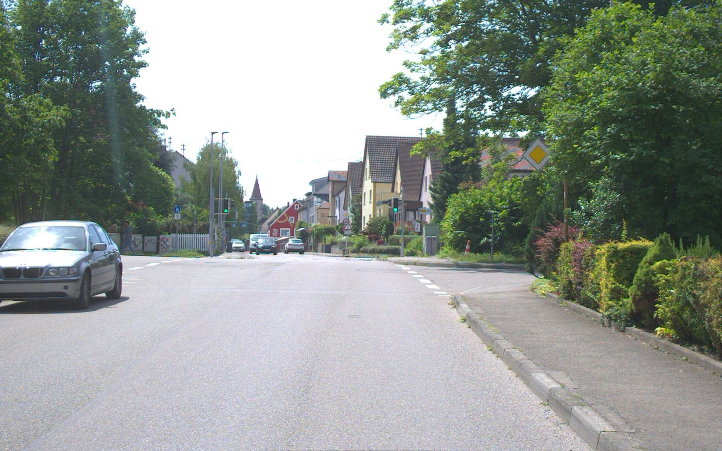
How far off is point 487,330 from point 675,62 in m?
4.19

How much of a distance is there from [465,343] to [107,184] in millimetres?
51179

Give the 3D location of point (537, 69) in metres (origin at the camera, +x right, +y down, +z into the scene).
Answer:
(5.44, -4.58, 39.17)

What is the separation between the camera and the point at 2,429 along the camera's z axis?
29.4 ft

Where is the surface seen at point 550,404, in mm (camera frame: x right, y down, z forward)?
(1531, 1456, 10287)

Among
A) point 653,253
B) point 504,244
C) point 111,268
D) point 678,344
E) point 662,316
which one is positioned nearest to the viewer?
point 678,344

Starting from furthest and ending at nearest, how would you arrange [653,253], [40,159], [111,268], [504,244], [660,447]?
[504,244] > [40,159] > [111,268] > [653,253] > [660,447]

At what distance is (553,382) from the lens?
10.7m

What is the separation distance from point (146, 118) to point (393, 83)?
2586 cm

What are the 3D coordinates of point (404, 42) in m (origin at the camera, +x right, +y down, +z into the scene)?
(1.58, -6.10, 44.27)

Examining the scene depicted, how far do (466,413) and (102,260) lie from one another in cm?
1207

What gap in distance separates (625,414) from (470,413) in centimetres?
137

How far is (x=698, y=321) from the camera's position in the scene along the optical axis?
11.7m

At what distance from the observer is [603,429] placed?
8.36 metres

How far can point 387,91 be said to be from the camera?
43930 mm

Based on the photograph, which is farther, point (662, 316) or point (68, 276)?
point (68, 276)

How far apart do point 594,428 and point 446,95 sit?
117ft

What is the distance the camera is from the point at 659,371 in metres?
11.1

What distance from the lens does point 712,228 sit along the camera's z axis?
16.9 metres

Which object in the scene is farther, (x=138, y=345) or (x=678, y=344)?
(x=138, y=345)

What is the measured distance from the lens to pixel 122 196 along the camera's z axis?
64.0m

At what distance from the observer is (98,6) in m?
64.7

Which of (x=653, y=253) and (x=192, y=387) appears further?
(x=653, y=253)
